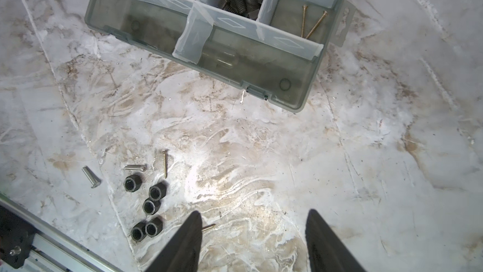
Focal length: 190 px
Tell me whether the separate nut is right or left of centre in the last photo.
Left
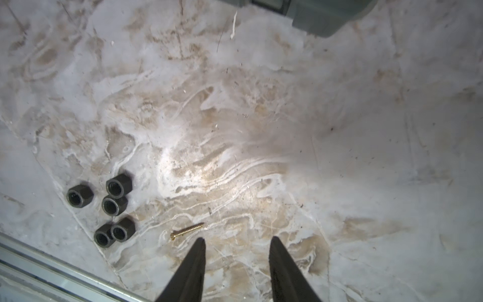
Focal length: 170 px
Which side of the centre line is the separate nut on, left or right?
Left
